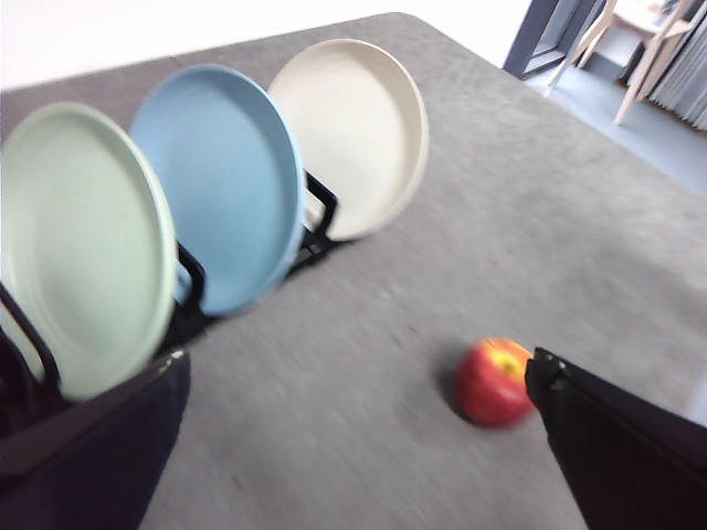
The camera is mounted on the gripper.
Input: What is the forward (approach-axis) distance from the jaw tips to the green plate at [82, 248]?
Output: Estimated 25 cm.
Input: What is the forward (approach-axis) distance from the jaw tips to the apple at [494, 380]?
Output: Estimated 24 cm.
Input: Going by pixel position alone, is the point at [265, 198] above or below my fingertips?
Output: In the picture, the point at [265, 198] is above the fingertips.
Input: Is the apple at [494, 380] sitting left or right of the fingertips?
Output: I'm going with right.
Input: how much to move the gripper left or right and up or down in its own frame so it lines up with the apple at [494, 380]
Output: To line the gripper up with the apple at [494, 380] in its own frame, it should move 11 cm to the right and 16 cm down.
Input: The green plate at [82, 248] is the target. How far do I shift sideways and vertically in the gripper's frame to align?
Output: Shift 21 cm to the left and 5 cm down.
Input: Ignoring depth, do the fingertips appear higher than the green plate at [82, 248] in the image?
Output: No.
